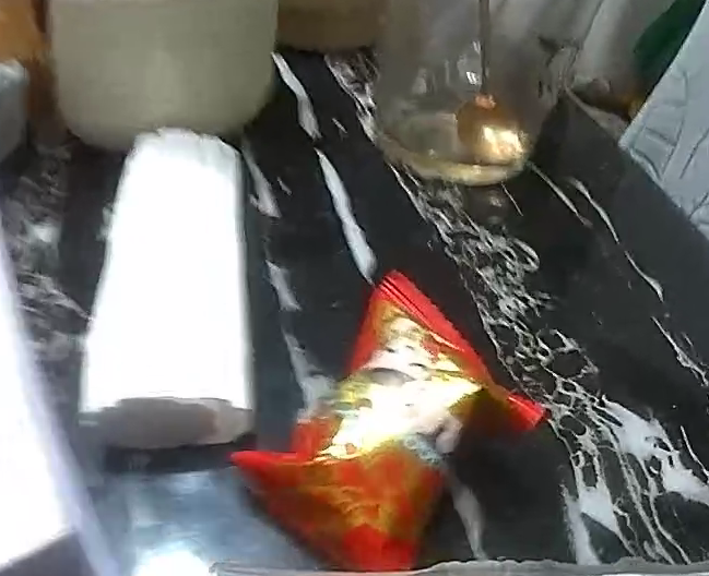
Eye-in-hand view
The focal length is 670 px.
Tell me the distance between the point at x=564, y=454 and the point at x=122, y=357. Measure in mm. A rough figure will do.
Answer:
128 mm.
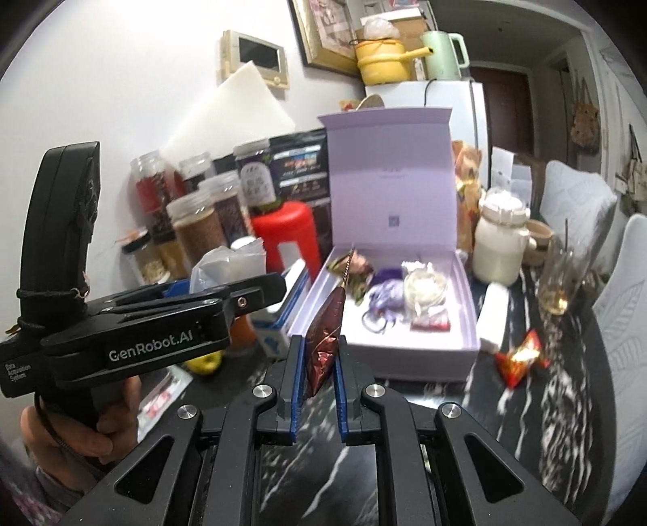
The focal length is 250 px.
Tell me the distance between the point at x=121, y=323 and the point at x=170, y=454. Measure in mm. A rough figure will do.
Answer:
47 mm.
